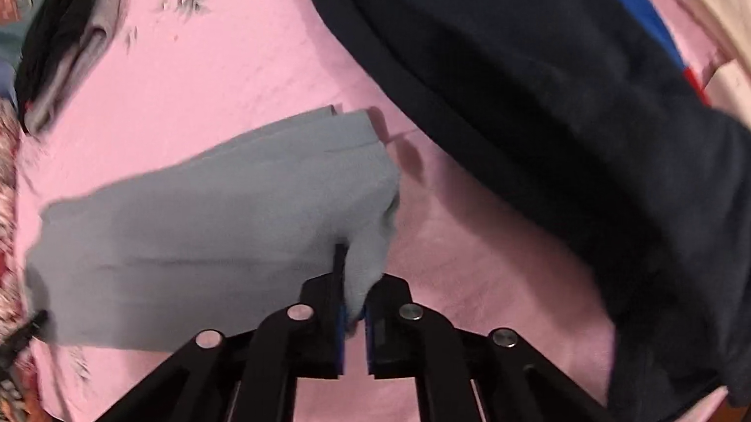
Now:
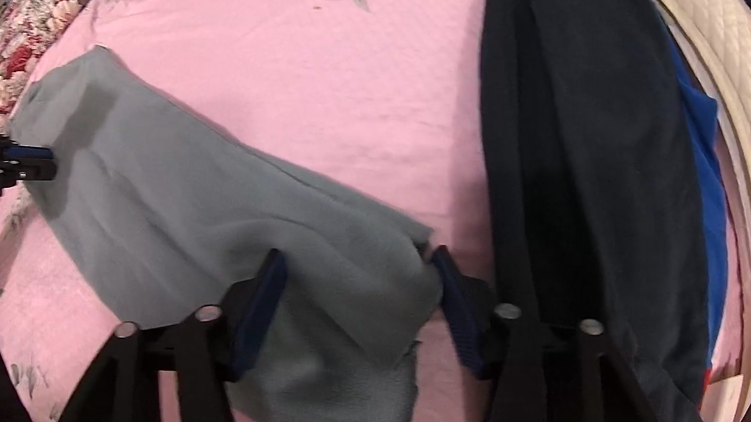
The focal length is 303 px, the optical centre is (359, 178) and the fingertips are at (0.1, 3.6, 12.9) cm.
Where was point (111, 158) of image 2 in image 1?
[112, 257]
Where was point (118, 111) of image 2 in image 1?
[97, 227]
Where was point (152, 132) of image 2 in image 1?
[130, 215]
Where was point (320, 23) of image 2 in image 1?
[185, 46]
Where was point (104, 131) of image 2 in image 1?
[98, 248]
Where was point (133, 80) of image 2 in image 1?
[90, 197]
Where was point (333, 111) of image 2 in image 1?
[226, 91]
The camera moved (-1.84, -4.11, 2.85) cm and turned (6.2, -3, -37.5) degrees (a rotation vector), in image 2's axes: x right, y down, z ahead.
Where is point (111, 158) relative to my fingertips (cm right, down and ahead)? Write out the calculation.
In image 1: (112, 257)
Lens distortion: too large to triangulate
Depth by eye ≈ 14.9 cm
Right of the camera ≈ -16.3 cm
Down from the camera ≈ -1.3 cm
From the fingertips = (right, down, depth) - fingertips = (-16.3, -1.3, 14.9) - (0.1, 3.6, 12.9) = (-16.4, -4.9, 2.0) cm
Is that point where the fingertips would close? no
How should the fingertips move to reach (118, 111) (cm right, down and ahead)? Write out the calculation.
In image 1: (97, 227)
Lens distortion: too large to triangulate
Depth by eye ≈ 16.5 cm
Right of the camera ≈ -17.5 cm
Down from the camera ≈ -4.8 cm
From the fingertips = (right, down, depth) - fingertips = (-17.5, -4.8, 16.5) - (0.1, 3.6, 12.9) = (-17.6, -8.4, 3.6) cm
Is that point where the fingertips would close? no
